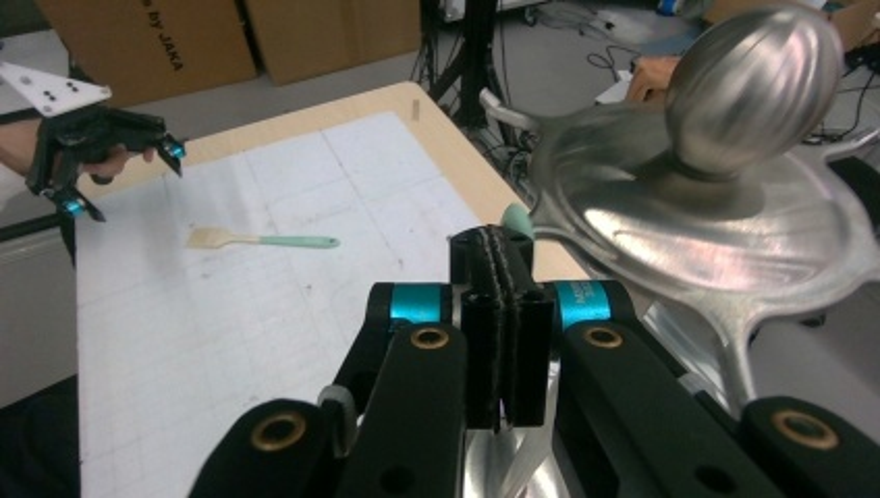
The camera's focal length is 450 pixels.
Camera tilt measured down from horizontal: 51°
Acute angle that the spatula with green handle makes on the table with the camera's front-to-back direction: 89°
